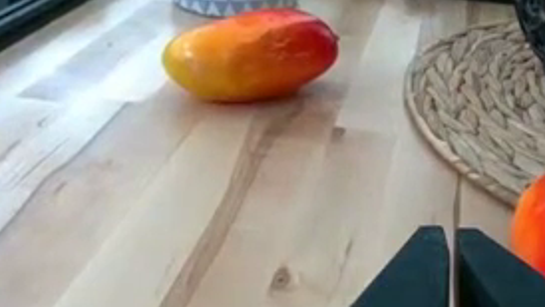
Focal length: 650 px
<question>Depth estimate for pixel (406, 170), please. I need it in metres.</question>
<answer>0.393 m</answer>
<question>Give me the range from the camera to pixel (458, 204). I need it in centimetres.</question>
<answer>35.8 cm</answer>
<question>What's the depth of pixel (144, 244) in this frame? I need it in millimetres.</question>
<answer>338 mm</answer>
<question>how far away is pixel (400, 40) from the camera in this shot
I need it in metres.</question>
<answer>0.602 m</answer>
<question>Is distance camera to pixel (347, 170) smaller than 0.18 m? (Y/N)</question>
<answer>N</answer>
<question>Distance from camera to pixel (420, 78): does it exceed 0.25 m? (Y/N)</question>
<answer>Y</answer>
